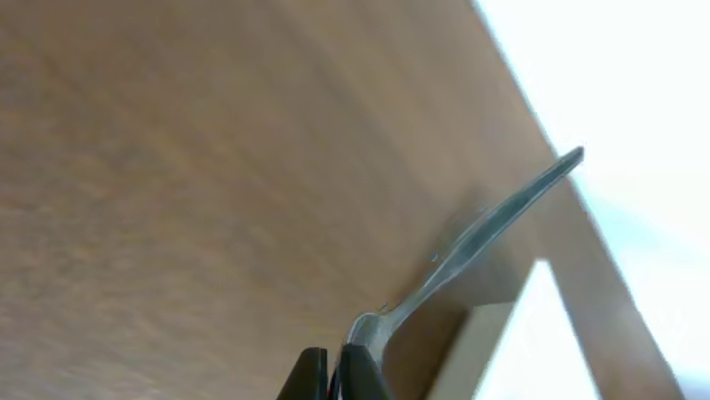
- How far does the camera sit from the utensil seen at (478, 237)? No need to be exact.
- Maybe 36 centimeters.
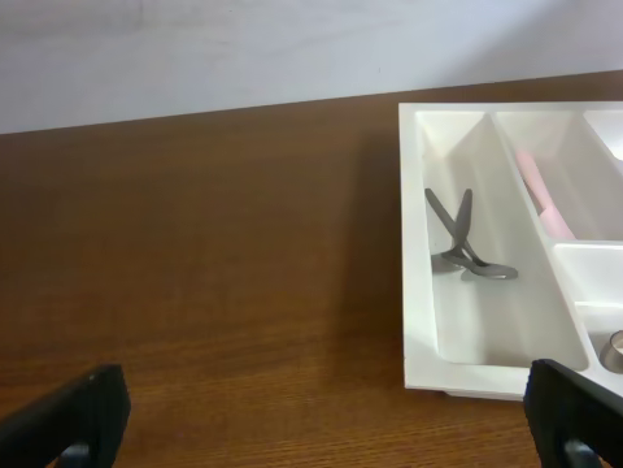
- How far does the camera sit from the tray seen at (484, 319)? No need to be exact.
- Maybe 29 centimeters.
